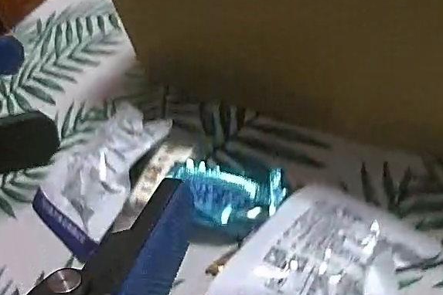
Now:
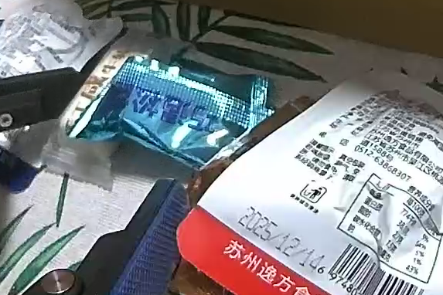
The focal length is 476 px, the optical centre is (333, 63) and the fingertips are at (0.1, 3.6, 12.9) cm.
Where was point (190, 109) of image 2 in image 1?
[230, 195]
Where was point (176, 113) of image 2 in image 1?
[221, 199]
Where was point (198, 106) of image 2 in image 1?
[235, 192]
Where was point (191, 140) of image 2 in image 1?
[235, 216]
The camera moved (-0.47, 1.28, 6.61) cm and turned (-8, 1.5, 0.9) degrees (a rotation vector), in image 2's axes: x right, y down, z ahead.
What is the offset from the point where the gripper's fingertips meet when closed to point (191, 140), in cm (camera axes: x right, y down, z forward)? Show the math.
In image 1: (235, 216)
Lens distortion: significant, but it mostly cancels in the depth
With the camera's turn undone = (235, 216) rotated by (8, -1.5, -0.9) degrees = (227, 148)
Disparity in x = 227 - 191 = 36 px
Pixels from centre = 227 - 333 = -106 px
Depth = (focal length * move right - pixels from centre * move ahead) / disparity = (476 * (-0.47) - (-106) * 6.61) / 36 = (-223.72 - (-700.66)) / 36 = 476.94 / 36 = 13.2 cm
Right of the camera ≈ -4.1 cm
Down from the camera ≈ 2.3 cm
Offset = (right, down, depth) - fingertips = (-4.1, 2.3, 13.2) - (0.1, 3.6, 12.9) = (-4.2, -1.3, 0.3) cm
Between the fingers? maybe
